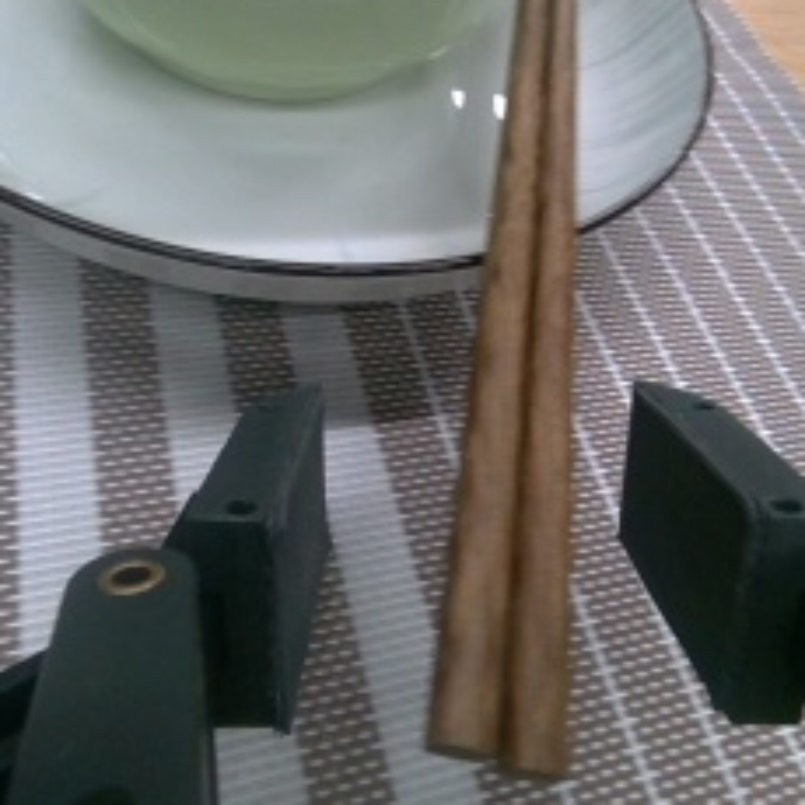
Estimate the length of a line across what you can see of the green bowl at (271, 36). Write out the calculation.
True size ≈ 6.4 cm
Edges: (124, 42), (460, 42)
Size in pixels = 460 - 124 = 336 px
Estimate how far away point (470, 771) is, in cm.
10.4
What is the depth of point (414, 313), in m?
0.15
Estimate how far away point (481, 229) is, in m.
0.15
